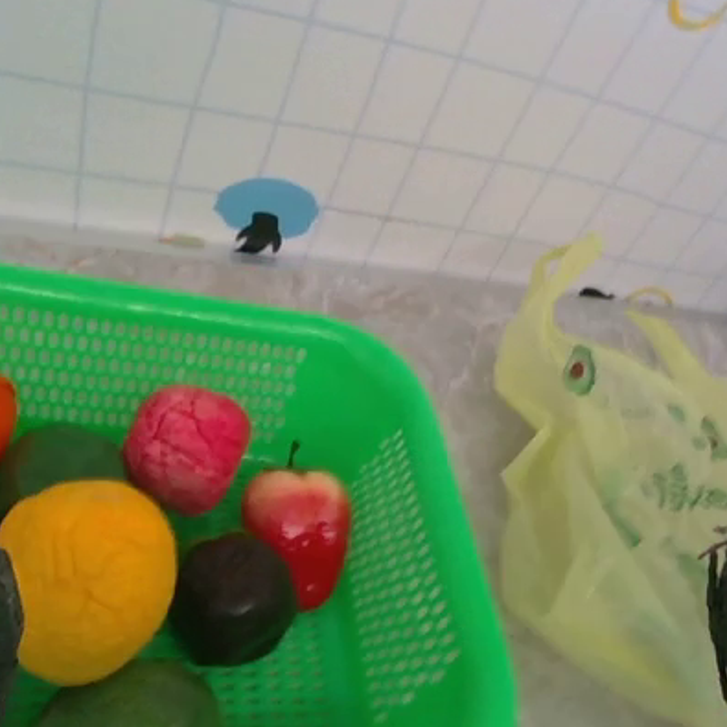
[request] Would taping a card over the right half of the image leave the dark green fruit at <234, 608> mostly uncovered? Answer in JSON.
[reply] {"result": "yes"}
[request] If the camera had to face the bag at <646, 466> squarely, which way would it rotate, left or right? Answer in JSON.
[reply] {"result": "right"}
